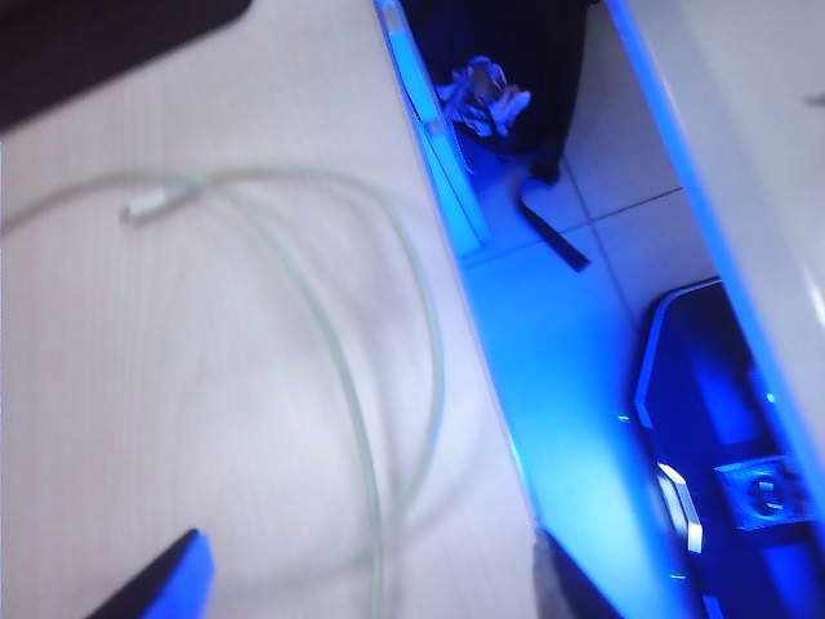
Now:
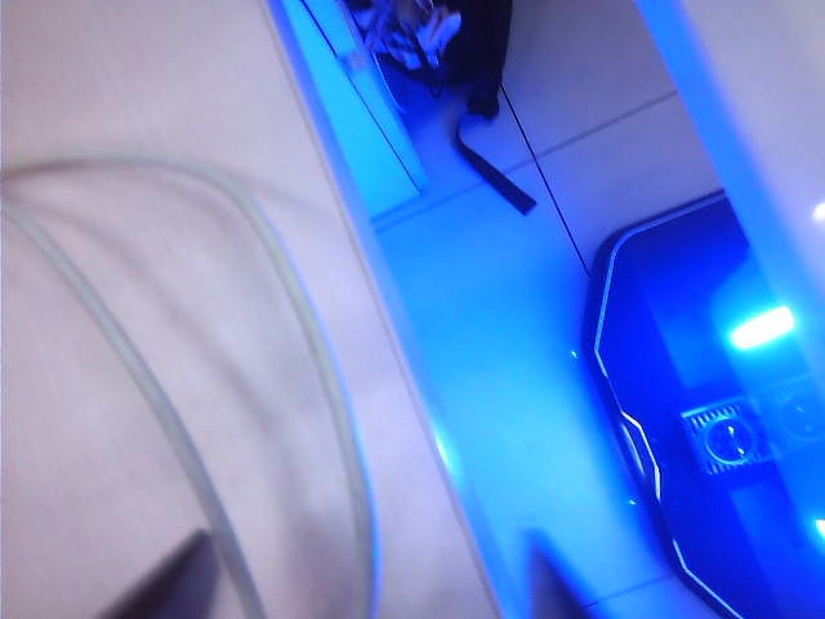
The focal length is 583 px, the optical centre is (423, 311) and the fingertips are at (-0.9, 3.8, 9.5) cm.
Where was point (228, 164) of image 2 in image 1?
[367, 180]
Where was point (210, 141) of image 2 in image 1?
[356, 165]
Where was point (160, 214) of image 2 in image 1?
[320, 210]
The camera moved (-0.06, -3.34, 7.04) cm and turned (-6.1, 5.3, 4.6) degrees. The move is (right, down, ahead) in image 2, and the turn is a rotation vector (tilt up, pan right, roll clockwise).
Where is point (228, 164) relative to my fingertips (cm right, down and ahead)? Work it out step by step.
Same point in image 1: (367, 180)
Lens distortion: small
Without the rotation = (367, 180) rotated by (6.1, -5.3, -4.6) degrees = (296, 118)
Disparity in x = 296 - 228 = 68 px
Pixels from centre = 296 - 423 = -127 px
Depth = (focal length * move right - pixels from centre * move ahead) / disparity = (583 * (-0.06) - (-127) * 7.04) / 68 = (-34.98 - (-894.08)) / 68 = 859.1 / 68 = 12.6 cm
Right of the camera = (x - centre x) * depth / focal length = (228 - 423) * 12.6 / 583 = -4.2 cm
Down from the camera = (y - centre y) * depth / focal length = (164 - 311) * 12.6 / 583 = -3.2 cm
From the fingertips = (right, down, depth) - fingertips = (-4.2, -3.2, 12.6) - (-0.9, 3.8, 9.5) = (-3.3, -7.0, 3.1) cm
Is that point where the fingertips would close? no
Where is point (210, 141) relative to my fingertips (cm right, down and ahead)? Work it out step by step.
Same point in image 1: (356, 165)
Lens distortion: small
Without the rotation = (356, 165) rotated by (6.1, -5.3, -4.6) degrees = (283, 102)
Disparity in x = 283 - 210 = 73 px
Pixels from centre = 283 - 423 = -140 px
Depth = (focal length * move right - pixels from centre * move ahead) / disparity = (583 * (-0.06) - (-140) * 7.04) / 73 = (-34.98 - (-985.6)) / 73 = 950.62 / 73 = 13.0 cm
Right of the camera = (x - centre x) * depth / focal length = (210 - 423) * 13.0 / 583 = -4.7 cm
Down from the camera = (y - centre y) * depth / focal length = (141 - 311) * 13.0 / 583 = -3.8 cm
From the fingertips = (right, down, depth) - fingertips = (-4.7, -3.8, 13.0) - (-0.9, 3.8, 9.5) = (-3.8, -7.6, 3.5) cm
Is that point where the fingertips would close? no
